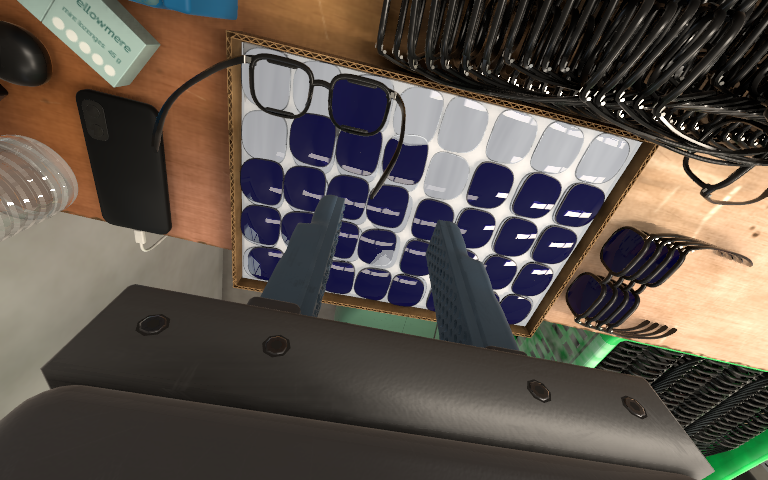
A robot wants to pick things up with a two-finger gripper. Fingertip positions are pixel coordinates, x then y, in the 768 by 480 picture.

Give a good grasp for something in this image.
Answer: [[359, 147], [410, 182]]

